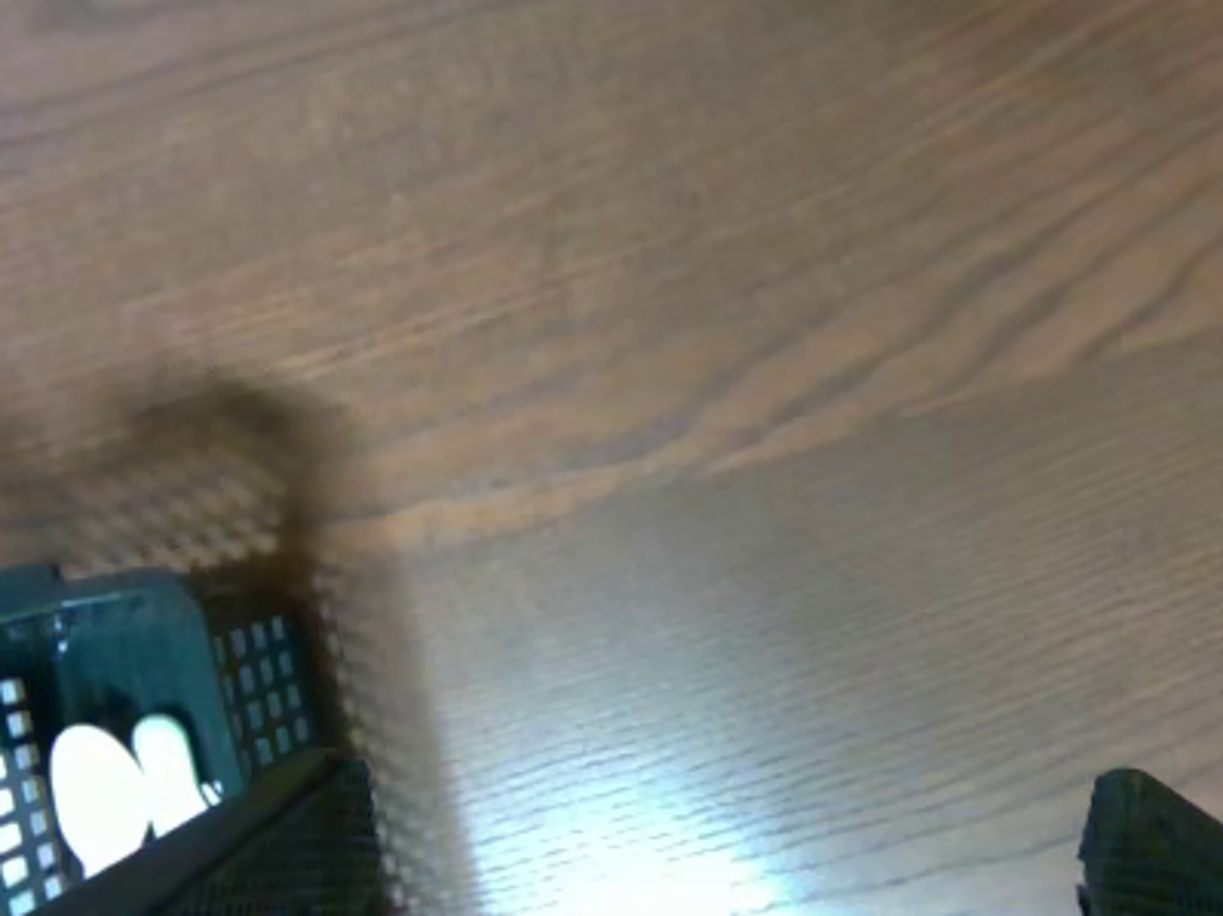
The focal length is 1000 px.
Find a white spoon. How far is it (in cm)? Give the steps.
Location: (93, 767)
Edge pixels: (57, 805), (144, 791)
Span in pixels = sqrt((144 - 57)^2 + (805 - 791)^2) = 88 px
True span ≈ 3.2 cm
Depth = focal length * true span / span in pixels = 1000 * 3.2 / 88 = 36.4 cm
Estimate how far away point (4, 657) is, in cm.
35.9
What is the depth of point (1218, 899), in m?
0.070
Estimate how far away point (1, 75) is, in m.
0.388
